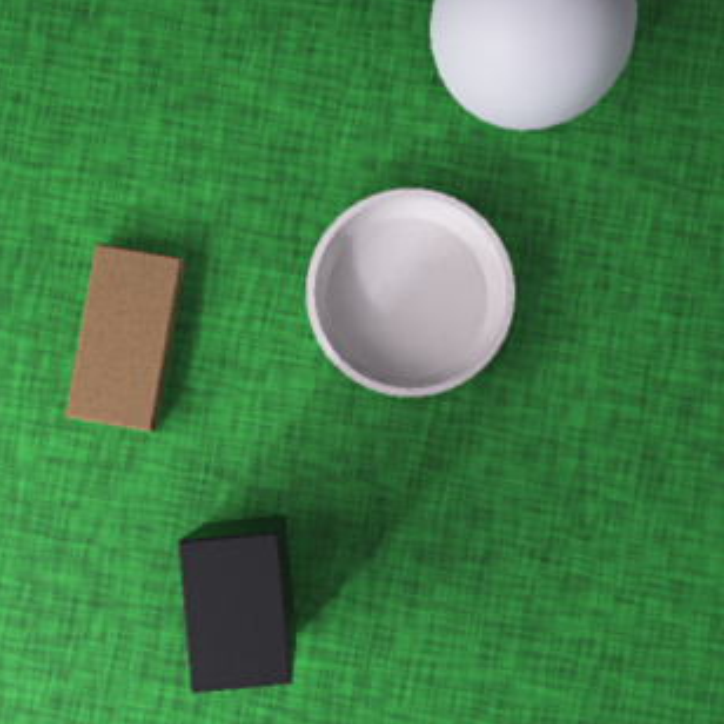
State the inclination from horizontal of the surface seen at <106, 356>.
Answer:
0 degrees
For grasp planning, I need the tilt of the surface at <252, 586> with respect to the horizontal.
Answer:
0 degrees
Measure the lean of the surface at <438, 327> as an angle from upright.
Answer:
90 degrees
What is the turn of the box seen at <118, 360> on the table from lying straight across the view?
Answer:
80 degrees
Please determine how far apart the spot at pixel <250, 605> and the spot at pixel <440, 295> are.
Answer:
14 centimeters
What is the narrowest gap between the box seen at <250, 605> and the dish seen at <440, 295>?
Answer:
5 centimeters
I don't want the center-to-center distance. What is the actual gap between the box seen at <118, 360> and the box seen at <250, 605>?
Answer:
4 centimeters
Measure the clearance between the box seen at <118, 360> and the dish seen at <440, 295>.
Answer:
4 centimeters
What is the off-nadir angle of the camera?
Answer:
6 degrees
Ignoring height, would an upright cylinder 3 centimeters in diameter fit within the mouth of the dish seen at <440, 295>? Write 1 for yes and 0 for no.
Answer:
1
